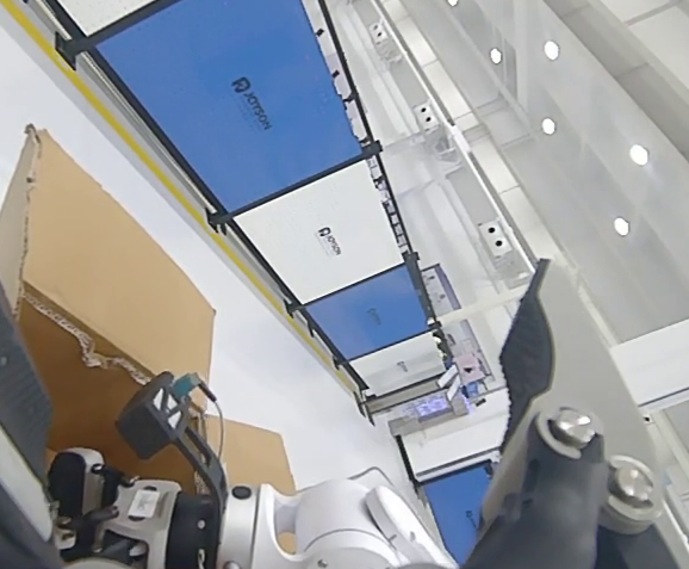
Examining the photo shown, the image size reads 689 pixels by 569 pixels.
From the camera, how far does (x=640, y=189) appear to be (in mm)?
7880

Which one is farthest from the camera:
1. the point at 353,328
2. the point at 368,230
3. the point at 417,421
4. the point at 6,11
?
the point at 417,421

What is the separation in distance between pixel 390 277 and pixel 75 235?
4248mm

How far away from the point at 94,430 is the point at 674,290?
8610 mm

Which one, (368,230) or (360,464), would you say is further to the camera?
(360,464)

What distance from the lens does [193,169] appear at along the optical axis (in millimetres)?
3077

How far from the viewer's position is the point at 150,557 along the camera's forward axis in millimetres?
394

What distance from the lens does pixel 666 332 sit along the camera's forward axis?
7.042 meters

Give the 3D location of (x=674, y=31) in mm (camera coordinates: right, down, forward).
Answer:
(4109, -3165, 7376)

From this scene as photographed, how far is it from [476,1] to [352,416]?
693.1 cm

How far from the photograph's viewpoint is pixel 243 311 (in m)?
3.491

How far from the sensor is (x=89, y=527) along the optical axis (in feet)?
1.284

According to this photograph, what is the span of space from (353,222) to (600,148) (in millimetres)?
5532

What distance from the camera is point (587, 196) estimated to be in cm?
843.4

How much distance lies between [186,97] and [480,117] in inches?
275.08

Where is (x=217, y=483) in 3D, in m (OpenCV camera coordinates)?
(-0.090, 0.142, 0.406)

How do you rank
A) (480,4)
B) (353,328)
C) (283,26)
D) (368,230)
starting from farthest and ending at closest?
(480,4)
(353,328)
(368,230)
(283,26)

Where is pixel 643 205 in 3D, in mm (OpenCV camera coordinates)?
(3814, -1027, 7822)

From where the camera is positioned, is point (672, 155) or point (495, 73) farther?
point (495, 73)

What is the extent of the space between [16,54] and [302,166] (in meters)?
1.761

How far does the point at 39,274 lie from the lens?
1.238 ft

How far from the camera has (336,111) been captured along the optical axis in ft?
10.047

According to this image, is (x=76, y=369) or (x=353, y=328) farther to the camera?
(x=353, y=328)
